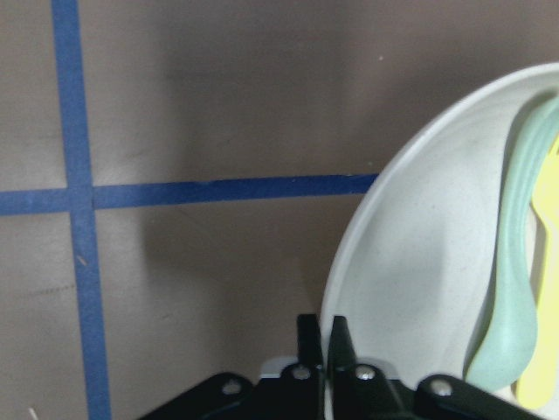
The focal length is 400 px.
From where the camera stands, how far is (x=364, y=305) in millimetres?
170

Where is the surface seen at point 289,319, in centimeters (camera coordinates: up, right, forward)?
(-5.9, 0.3, 21.7)

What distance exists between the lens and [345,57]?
8.14 inches

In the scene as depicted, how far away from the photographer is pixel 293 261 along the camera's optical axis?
21.3cm

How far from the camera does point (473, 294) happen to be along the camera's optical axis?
7.55 inches

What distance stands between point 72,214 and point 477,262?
0.186 meters

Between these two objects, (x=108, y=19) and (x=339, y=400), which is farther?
(x=108, y=19)

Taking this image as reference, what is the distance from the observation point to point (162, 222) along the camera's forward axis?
7.53 inches

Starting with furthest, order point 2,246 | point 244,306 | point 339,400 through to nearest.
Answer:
point 244,306, point 2,246, point 339,400

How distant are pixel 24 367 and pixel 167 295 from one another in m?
0.069

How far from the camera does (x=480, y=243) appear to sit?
0.611 ft

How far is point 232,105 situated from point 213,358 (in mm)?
127

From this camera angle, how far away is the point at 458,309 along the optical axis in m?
0.191

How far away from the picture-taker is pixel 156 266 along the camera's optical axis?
193mm

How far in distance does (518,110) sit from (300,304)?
138 mm

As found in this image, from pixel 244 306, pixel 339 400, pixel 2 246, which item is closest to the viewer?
pixel 339 400

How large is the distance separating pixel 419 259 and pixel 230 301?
3.72 inches

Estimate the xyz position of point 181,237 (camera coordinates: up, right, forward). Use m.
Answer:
(-0.014, -0.049, 0.195)

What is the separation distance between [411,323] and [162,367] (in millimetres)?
122

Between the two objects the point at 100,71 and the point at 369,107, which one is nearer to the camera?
the point at 100,71

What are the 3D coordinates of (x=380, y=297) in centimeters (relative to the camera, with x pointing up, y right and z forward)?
(-3.8, 4.2, 17.3)

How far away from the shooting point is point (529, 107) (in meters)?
0.176
